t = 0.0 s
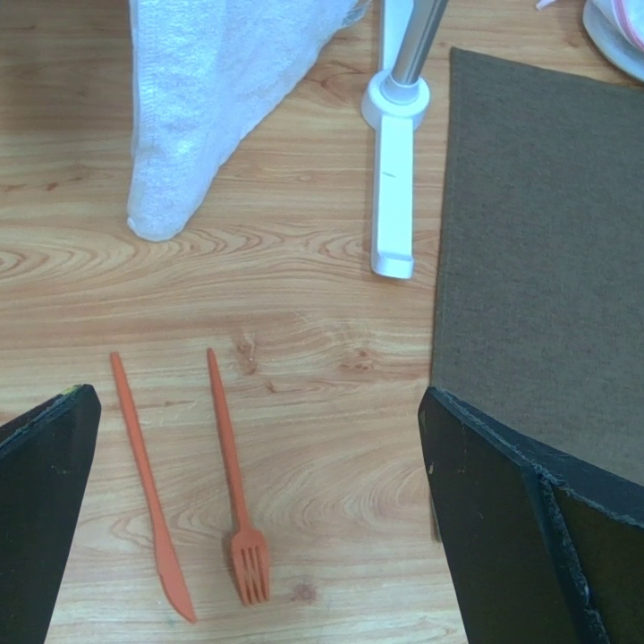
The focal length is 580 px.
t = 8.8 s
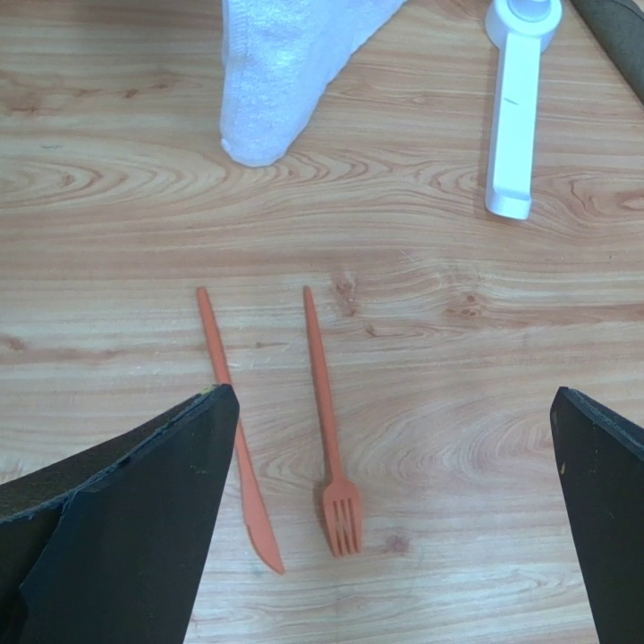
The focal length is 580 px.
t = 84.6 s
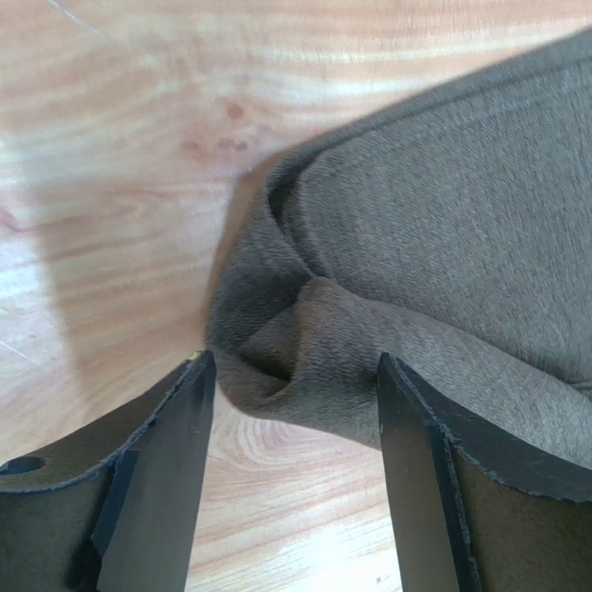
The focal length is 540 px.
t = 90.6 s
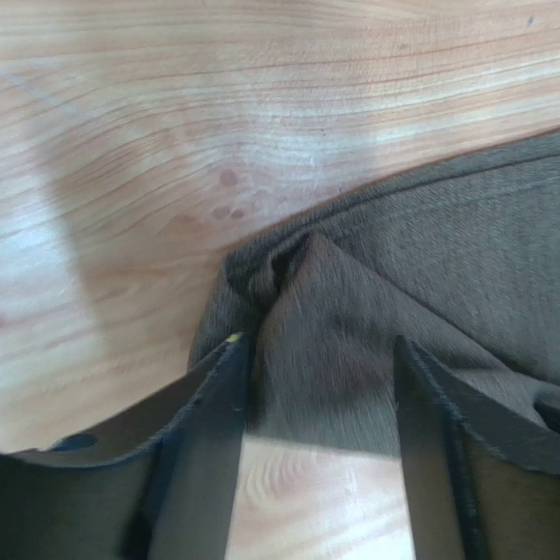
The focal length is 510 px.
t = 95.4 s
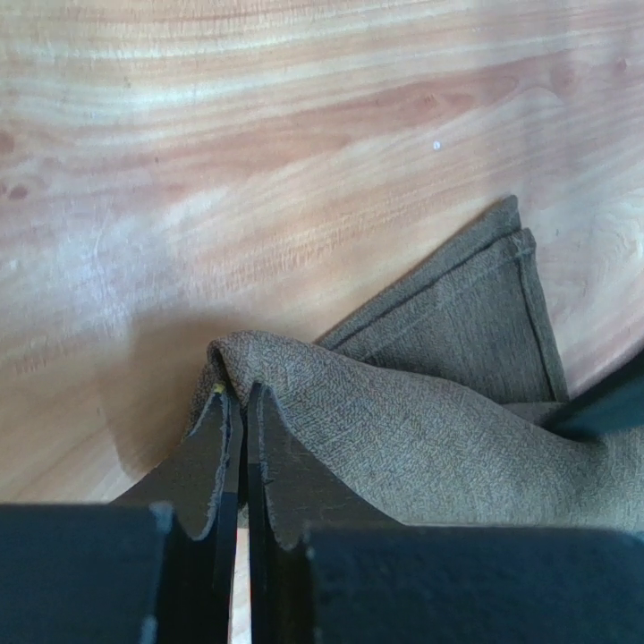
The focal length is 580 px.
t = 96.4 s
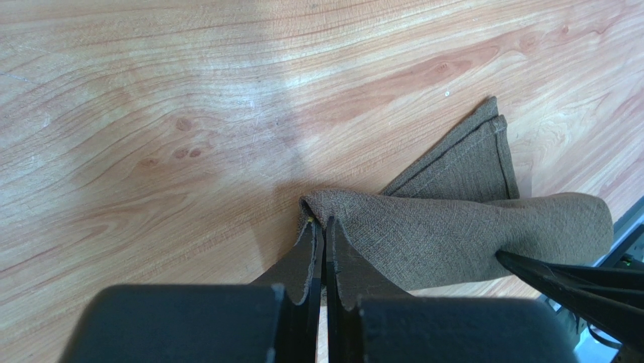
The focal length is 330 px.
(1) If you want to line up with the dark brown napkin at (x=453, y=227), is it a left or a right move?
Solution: right
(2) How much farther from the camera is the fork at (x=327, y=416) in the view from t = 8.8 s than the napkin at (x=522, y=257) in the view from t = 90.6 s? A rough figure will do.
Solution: 17 centimeters
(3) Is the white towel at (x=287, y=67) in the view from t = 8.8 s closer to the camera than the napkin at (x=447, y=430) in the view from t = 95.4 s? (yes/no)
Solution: no
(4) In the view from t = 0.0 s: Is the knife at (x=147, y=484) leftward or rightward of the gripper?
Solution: left
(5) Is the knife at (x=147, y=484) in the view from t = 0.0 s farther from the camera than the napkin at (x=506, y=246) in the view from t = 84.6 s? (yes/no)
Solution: yes
